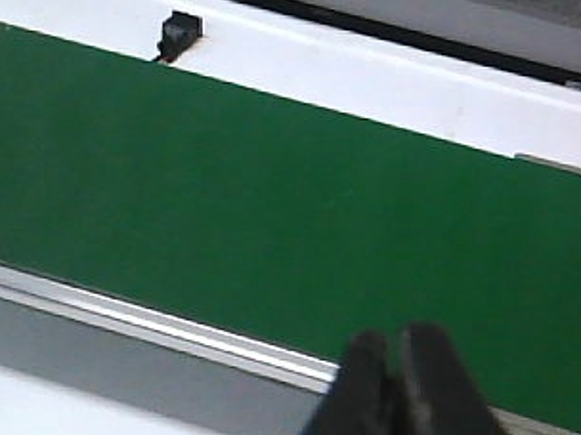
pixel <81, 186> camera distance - 43.1 cm
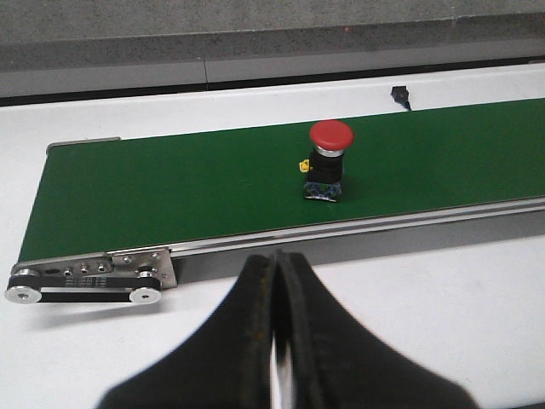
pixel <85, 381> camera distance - 36.0 cm
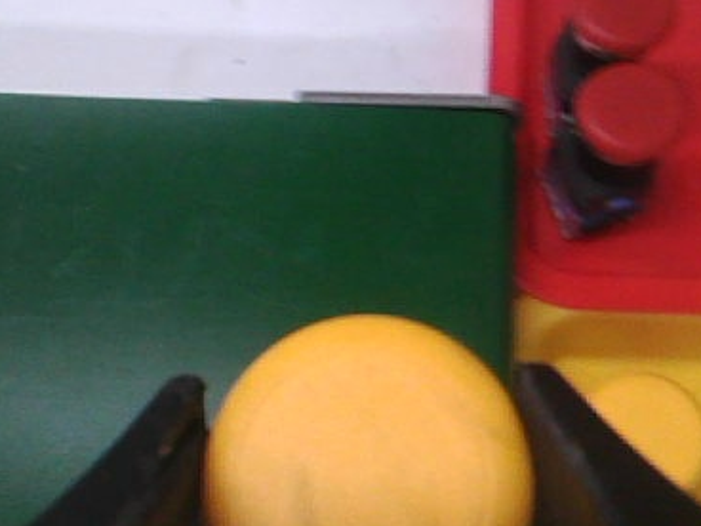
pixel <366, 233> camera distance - 30.9 cm
